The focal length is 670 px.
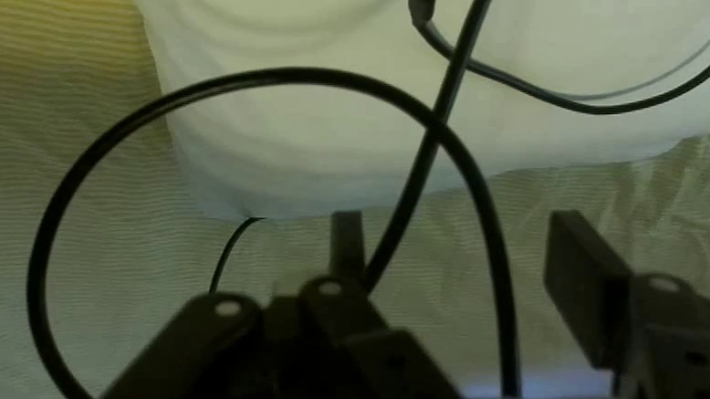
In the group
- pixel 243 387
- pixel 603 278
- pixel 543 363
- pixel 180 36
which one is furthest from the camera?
pixel 543 363

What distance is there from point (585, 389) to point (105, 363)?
75.1cm

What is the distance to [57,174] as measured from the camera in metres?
0.61

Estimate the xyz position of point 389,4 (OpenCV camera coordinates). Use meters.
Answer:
(0.015, -0.086, 0.292)

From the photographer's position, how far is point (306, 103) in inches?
13.40

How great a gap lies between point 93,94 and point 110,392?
0.49m

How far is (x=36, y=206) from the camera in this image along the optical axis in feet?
2.08

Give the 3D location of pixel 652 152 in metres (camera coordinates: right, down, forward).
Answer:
(0.214, -0.034, 0.484)

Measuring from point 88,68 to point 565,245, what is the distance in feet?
1.50

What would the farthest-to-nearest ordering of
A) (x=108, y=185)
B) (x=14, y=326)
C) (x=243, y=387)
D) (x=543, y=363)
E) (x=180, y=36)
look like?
1. (x=543, y=363)
2. (x=14, y=326)
3. (x=108, y=185)
4. (x=180, y=36)
5. (x=243, y=387)

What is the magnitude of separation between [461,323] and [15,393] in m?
0.61

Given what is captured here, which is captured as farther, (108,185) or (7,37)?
(108,185)

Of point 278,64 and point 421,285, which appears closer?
point 278,64

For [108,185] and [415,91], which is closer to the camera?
[415,91]

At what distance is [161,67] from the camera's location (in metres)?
0.38

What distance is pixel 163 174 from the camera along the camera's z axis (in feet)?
2.08

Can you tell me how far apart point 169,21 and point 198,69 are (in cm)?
3.2

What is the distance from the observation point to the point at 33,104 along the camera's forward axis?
0.54 metres

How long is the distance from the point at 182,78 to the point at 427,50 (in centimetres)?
13.4

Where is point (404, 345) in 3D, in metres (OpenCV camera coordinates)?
(0.007, 0.022, 0.102)

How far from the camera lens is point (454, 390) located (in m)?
0.09

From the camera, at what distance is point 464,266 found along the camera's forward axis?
2.665 feet

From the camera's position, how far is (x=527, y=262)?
828 millimetres
